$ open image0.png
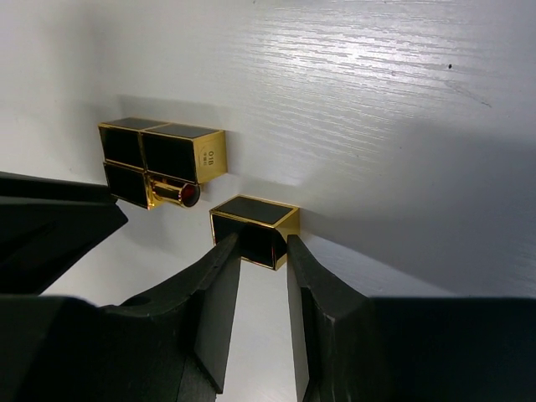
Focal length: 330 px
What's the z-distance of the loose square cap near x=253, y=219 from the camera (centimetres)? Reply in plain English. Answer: Estimated at 14.5 centimeters.
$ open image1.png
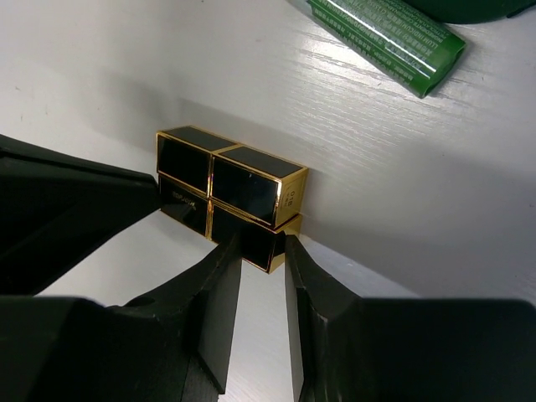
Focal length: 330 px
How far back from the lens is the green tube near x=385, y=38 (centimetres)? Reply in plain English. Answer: That's 9.5 centimeters.
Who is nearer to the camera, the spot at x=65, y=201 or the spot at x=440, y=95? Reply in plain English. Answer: The spot at x=440, y=95 is closer.
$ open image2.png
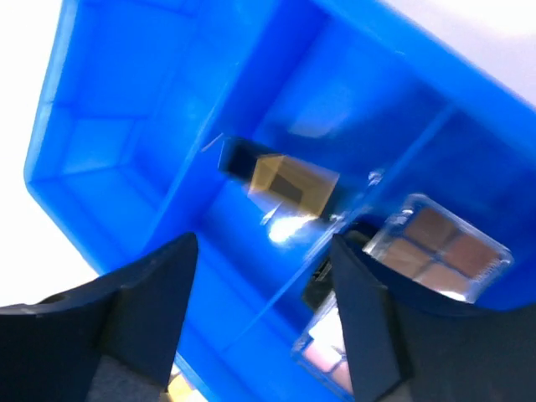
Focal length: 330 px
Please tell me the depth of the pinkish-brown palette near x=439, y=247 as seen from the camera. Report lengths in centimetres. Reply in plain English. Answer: Its depth is about 15.8 centimeters.
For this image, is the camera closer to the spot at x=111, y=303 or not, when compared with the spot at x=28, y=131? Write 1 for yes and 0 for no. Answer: 1
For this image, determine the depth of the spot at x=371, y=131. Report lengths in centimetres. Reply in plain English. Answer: Close to 18.5 centimeters.
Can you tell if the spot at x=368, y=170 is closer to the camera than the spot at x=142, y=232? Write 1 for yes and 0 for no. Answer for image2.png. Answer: 1
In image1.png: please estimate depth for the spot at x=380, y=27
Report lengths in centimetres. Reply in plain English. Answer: It's 9.5 centimeters away.
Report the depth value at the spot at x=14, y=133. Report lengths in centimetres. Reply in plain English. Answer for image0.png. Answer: Somewhere near 29.4 centimeters.
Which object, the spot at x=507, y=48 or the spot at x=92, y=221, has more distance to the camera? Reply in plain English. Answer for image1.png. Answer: The spot at x=92, y=221 is farther.
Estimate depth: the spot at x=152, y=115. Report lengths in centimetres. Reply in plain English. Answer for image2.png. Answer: Roughly 25.3 centimeters.
